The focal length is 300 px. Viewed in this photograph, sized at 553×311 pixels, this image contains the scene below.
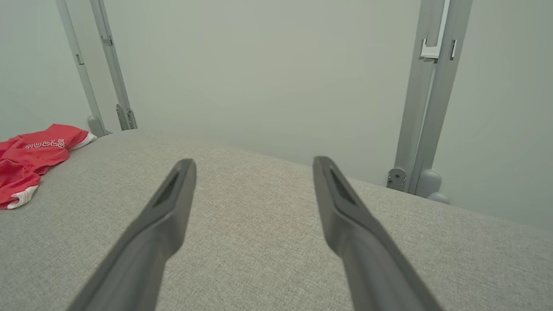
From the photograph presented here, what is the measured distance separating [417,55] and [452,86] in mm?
84

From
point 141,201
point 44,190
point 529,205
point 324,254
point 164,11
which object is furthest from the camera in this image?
point 164,11

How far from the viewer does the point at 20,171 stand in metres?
0.394

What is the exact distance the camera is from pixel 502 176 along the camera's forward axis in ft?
1.933

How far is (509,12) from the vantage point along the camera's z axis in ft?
1.571

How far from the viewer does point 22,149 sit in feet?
1.439

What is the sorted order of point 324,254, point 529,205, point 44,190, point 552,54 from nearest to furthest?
point 324,254 → point 44,190 → point 552,54 → point 529,205

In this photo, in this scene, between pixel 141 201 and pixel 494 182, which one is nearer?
pixel 141 201

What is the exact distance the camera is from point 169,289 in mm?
248

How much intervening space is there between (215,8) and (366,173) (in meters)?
0.547

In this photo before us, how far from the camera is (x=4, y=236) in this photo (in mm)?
310

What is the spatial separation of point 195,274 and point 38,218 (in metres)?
0.234

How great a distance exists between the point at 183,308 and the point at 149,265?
19.4 centimetres

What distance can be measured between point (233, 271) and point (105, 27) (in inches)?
40.94

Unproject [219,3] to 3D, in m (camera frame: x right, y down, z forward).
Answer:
(-0.141, -0.376, 0.707)

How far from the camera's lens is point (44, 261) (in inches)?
10.86

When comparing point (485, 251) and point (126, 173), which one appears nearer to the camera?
point (485, 251)

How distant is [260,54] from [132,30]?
1.647 feet

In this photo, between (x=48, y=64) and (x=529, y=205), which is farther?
(x=48, y=64)

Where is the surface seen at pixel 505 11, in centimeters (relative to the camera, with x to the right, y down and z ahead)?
(35.7, -22.5, 48.1)

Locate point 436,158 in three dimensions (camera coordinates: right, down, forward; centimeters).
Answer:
(32.2, 0.5, 63.5)

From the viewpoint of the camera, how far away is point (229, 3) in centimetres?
69.6

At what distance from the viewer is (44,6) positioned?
0.780 meters
